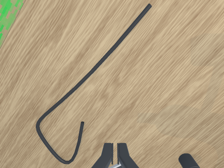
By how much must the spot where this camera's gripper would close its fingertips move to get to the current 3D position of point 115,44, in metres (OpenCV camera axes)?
(0.001, -0.131, 0.045)

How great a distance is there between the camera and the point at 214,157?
26.4 cm

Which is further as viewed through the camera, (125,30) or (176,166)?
(176,166)

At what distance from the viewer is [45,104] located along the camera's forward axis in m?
0.23

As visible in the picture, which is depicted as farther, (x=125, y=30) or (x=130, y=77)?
(x=130, y=77)

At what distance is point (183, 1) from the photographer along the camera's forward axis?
184 mm

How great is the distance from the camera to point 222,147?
257 millimetres

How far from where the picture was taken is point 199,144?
255 millimetres

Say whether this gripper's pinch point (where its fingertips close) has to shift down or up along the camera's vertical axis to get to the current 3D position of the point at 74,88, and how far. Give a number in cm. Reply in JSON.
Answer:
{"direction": "up", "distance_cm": 6.5}

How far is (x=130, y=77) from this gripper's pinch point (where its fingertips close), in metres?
0.11

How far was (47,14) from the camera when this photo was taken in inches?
7.40

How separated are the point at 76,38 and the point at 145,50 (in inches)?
4.23

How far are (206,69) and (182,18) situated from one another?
9.1 centimetres

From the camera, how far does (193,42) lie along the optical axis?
20.0 centimetres

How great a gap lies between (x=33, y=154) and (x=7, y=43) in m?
0.21

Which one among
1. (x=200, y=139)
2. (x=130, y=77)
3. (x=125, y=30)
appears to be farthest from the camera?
(x=200, y=139)

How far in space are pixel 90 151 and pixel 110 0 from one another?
0.872ft

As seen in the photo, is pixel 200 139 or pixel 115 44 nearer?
pixel 115 44

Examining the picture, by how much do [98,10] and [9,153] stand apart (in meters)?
0.32

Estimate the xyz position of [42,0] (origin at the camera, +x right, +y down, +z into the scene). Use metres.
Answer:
(-0.097, -0.117, 0.183)

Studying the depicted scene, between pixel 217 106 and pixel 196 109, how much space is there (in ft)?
0.12

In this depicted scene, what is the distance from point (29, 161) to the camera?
265mm

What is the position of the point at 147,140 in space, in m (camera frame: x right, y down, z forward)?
(0.068, 0.109, 0.252)

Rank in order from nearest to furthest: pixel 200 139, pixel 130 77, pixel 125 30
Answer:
pixel 125 30, pixel 130 77, pixel 200 139

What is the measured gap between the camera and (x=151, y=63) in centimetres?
20.9

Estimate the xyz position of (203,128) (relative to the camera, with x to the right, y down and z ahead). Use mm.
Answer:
(171, 82, 244)
